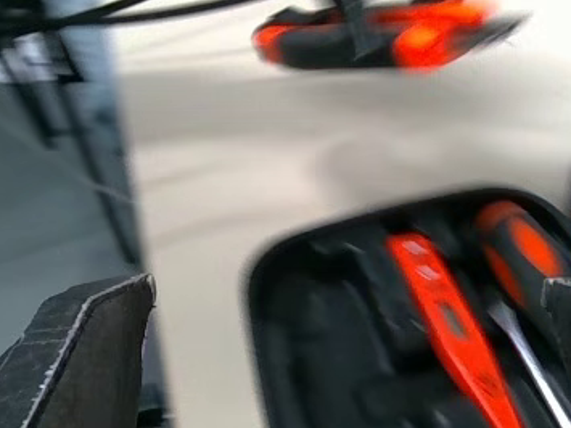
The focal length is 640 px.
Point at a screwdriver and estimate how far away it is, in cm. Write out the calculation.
Location: (464, 351)
Edge pixels: (446, 369), (490, 345)
Apparent size = √((490 - 446)² + (369 - 345)²) = 50 px
Real size ≈ 1.9 cm
Depth = focal length · real size / apparent size = 640 · 1.9 / 50 = 24.3 cm
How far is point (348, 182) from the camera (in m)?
0.32
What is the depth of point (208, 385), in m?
0.25
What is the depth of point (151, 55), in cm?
40.6
